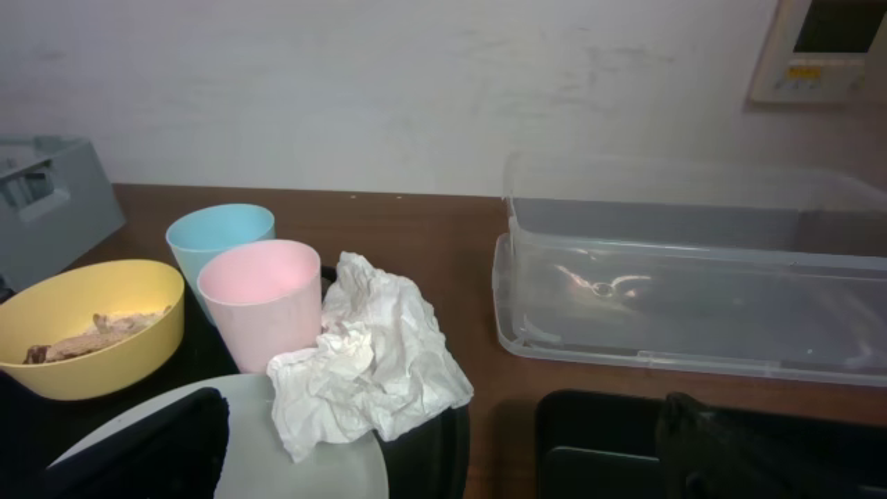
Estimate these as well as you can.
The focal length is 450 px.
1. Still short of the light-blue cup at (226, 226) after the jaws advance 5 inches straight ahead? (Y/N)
Y
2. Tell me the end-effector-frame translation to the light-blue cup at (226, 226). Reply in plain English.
In the end effector's own frame, reaching the light-blue cup at (226, 226) takes a move of 7.1 inches to the left, 2.7 inches down and 10.8 inches forward.
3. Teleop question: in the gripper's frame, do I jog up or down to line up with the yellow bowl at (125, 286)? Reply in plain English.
To aim directly at the yellow bowl at (125, 286), the end effector must shift, in its own frame, down.
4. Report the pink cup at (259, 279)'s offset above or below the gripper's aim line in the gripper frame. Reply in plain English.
The up/down move of the end effector in its own frame that lines it up with the pink cup at (259, 279) is 3.4 inches down.
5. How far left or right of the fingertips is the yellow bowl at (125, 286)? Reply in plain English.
Probably 10.2 inches to the left.
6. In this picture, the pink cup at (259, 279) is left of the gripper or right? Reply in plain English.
left
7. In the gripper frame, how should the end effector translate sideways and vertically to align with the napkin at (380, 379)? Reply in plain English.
Aligning the claw with the napkin at (380, 379) in the gripper's frame takes 1.4 inches to the left and 4.3 inches down.
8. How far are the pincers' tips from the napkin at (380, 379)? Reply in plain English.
That's about 7.0 inches.
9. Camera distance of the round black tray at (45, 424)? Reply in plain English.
I'd estimate 11.2 inches.
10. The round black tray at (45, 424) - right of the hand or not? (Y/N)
N
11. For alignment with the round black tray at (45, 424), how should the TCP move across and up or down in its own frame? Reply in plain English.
It's 10.0 inches to the left and 5.9 inches down in the gripper's frame.
